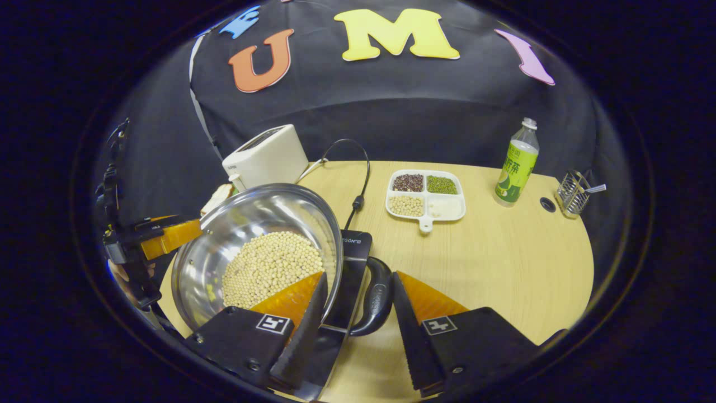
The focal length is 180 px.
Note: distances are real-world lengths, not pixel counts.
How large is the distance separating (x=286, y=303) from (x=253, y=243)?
178mm

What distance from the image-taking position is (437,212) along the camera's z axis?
0.32 m

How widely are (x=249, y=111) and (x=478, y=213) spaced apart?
0.80 m

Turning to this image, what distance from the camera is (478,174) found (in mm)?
394

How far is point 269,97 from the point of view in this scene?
459mm

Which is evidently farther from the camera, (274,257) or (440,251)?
(440,251)

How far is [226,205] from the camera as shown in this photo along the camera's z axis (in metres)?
0.22

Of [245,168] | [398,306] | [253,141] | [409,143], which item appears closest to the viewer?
[398,306]

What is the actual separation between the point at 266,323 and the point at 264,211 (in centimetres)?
20.1

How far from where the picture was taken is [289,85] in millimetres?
427

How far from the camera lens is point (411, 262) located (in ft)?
0.87

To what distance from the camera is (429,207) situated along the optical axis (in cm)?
33.1

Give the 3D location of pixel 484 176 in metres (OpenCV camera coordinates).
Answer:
(0.329, -0.090, 0.387)

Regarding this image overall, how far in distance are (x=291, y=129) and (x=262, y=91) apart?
0.880 ft

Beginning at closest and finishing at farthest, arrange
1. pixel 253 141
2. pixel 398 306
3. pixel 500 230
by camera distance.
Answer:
pixel 398 306 < pixel 500 230 < pixel 253 141

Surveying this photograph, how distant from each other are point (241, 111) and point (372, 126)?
51.5cm

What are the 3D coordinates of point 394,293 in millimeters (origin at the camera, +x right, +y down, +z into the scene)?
(26, 74, 119)

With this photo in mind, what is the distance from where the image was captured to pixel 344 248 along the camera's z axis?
9.41 inches

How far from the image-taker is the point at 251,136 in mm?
579

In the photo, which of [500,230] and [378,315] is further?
[500,230]

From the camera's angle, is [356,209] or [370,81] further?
[370,81]

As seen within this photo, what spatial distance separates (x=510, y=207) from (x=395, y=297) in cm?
36.6

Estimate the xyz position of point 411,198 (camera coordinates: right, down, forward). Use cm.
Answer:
(10.8, -1.8, 35.8)
